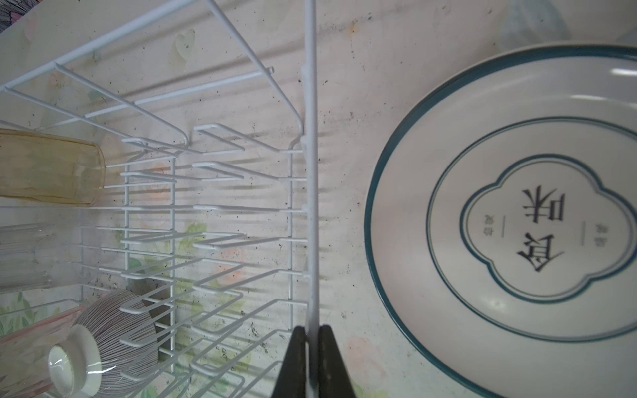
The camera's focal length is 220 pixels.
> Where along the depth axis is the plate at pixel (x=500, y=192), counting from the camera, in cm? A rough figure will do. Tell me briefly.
The depth of the plate at pixel (x=500, y=192) is 14 centimetres.
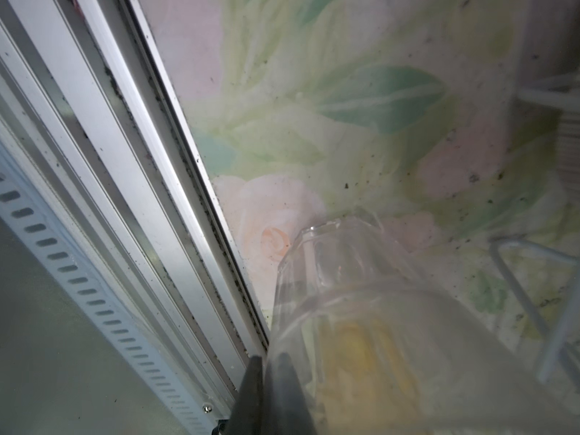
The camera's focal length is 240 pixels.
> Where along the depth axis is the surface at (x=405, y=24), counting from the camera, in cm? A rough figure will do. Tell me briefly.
The depth of the surface at (x=405, y=24) is 10 centimetres.
